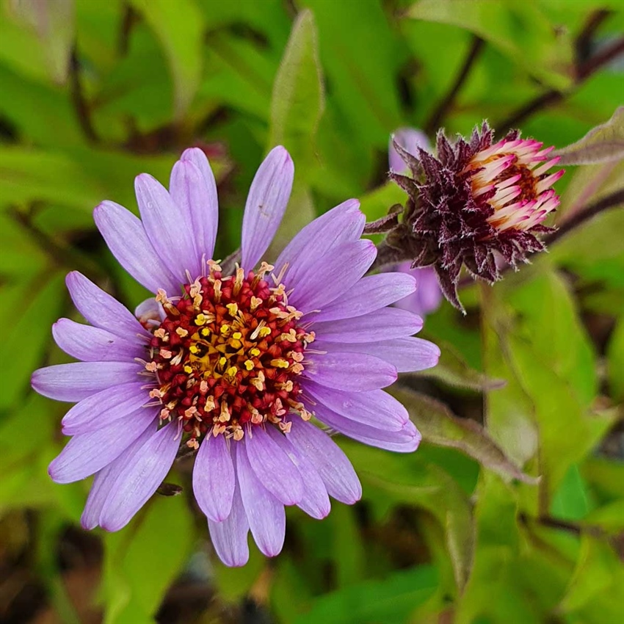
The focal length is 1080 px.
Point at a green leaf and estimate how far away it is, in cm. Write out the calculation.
Position in the image: (297, 120)
Opposite edges: (273, 255), (304, 10)
Size in the image = √((304 - 273)² + (255 - 10)²) = 247 px
True size ≈ 2.2 cm
Depth = focal length × true size / size in the image = 1080 × 2.2 / 247 = 9.6 cm
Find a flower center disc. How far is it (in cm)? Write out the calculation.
Position in the image: (229, 354)
Opposite edges: (195, 447), (263, 263)
Size in the image = √((263 - 195)² + (447 - 263)²) = 196 px
True size ≈ 1.7 cm
Depth = focal length × true size / size in the image = 1080 × 1.7 / 196 = 9.4 cm
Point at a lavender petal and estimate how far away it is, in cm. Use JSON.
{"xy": [391, 352], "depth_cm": 8.7}
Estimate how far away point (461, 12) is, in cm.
10.4
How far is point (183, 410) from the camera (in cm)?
9.0
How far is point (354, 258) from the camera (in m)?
0.085
